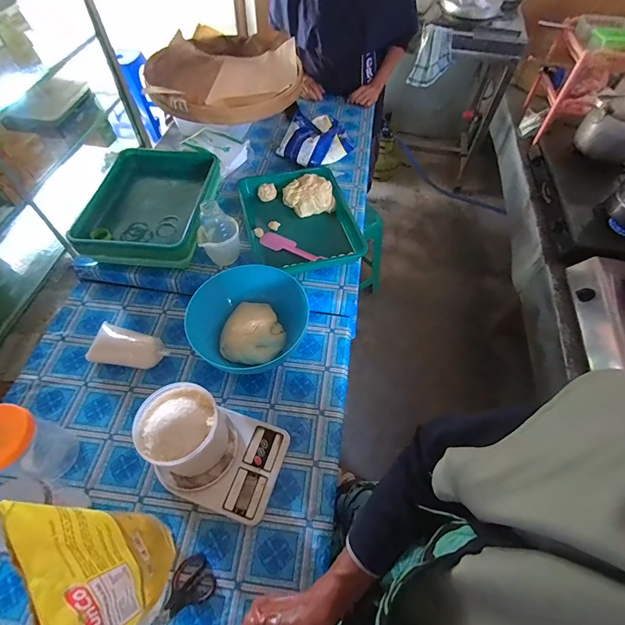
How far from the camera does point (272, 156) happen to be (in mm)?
1068

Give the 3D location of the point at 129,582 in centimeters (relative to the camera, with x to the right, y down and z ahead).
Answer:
(-21.9, 32.4, 41.1)

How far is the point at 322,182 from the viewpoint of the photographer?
924 mm

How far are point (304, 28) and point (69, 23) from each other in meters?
0.995

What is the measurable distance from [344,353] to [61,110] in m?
1.498

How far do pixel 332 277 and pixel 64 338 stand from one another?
1.992 ft

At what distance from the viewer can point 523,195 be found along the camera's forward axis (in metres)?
1.479

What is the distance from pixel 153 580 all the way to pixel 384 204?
6.317 ft

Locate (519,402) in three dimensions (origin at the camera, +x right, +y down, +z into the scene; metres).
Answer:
(0.839, 0.365, 1.387)

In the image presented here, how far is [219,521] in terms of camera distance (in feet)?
1.880

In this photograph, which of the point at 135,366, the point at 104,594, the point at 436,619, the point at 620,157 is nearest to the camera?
the point at 436,619

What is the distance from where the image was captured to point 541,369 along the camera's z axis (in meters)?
1.112

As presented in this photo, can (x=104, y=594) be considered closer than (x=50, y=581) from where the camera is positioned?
No

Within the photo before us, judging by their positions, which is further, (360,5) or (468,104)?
(468,104)

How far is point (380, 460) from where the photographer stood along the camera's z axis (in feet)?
4.267

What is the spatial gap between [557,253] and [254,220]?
1.067m

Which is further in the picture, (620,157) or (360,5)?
(620,157)

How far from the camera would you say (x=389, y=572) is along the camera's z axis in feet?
1.202

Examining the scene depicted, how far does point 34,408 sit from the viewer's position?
66.4cm

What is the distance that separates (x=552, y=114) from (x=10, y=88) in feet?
7.260

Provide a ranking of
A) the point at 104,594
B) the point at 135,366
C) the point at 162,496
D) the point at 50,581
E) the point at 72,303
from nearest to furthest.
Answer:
the point at 50,581
the point at 104,594
the point at 162,496
the point at 135,366
the point at 72,303

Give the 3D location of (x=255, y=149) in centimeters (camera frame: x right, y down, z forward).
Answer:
(-18.5, -52.8, 110.7)

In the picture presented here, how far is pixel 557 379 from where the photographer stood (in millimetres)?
1028
